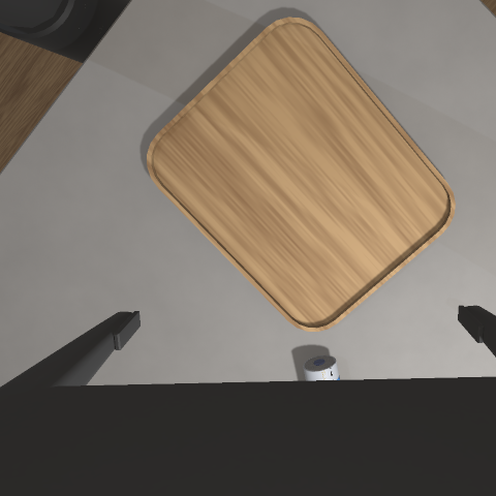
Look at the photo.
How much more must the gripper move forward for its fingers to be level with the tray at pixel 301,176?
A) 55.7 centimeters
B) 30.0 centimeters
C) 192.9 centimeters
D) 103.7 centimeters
B

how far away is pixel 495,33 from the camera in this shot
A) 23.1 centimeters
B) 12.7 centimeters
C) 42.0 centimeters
C

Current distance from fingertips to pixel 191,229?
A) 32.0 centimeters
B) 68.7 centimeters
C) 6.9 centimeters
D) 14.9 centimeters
A

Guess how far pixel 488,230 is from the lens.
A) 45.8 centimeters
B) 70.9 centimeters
A

